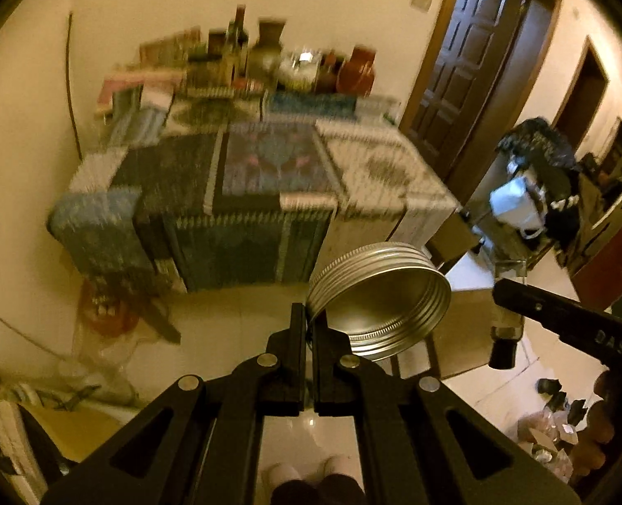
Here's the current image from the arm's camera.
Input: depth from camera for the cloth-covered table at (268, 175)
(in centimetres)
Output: Roughly 38.8 cm.
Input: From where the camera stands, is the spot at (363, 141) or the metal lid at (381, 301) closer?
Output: The metal lid at (381, 301) is in front.
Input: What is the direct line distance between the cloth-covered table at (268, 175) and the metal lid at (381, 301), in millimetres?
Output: approx 306 mm
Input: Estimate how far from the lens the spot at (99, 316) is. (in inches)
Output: 25.8 in or so.
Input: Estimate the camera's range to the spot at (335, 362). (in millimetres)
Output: Maybe 80 mm.
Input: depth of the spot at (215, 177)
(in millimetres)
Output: Estimated at 366 mm.
